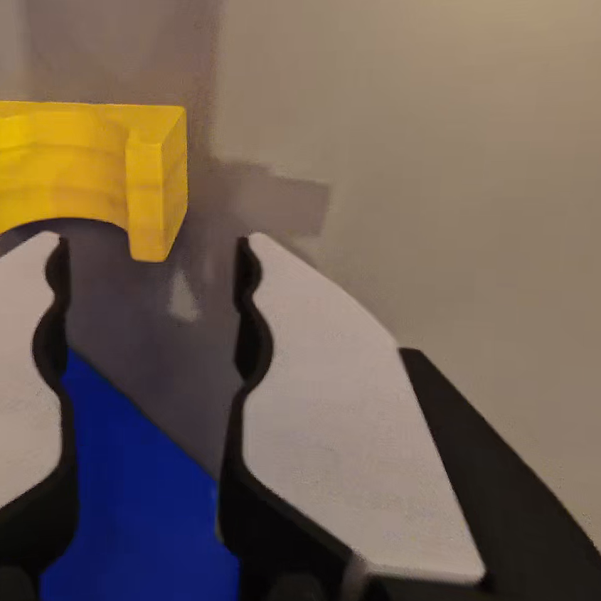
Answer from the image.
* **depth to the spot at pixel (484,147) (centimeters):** 15.3
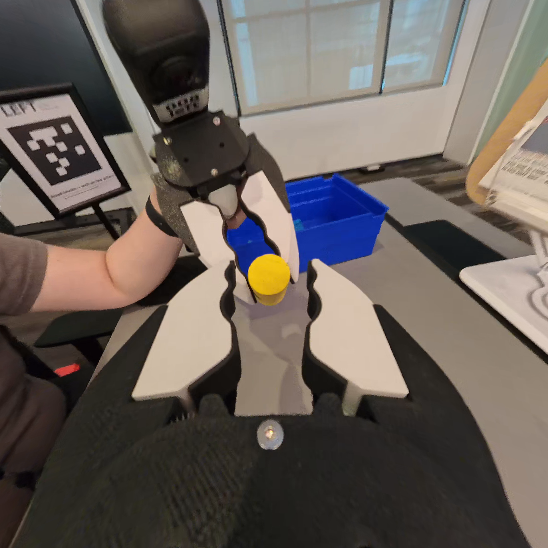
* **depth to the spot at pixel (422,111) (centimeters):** 262.1
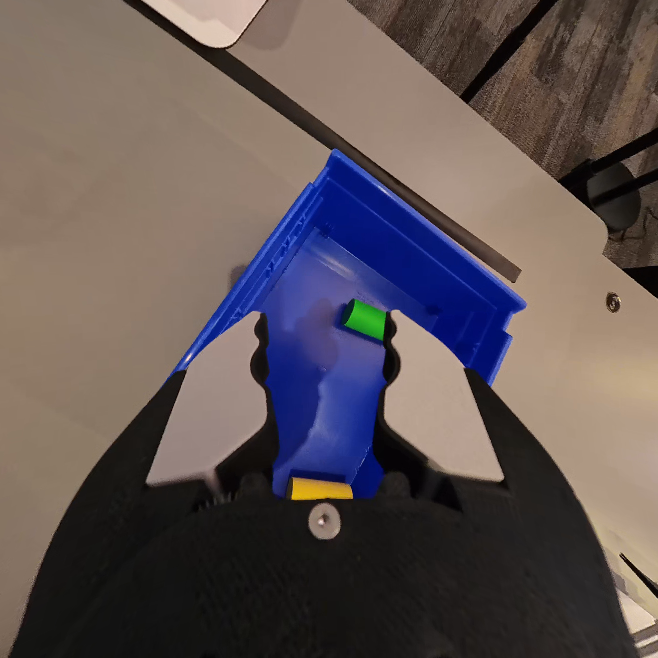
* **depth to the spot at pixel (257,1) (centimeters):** 30.2
